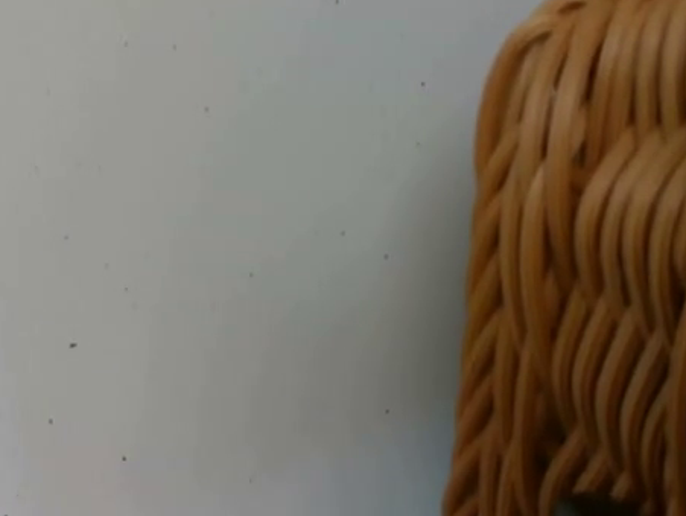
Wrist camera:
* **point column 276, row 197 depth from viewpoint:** 199 mm.
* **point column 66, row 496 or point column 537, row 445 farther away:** Point column 66, row 496.
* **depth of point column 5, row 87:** 163 mm.
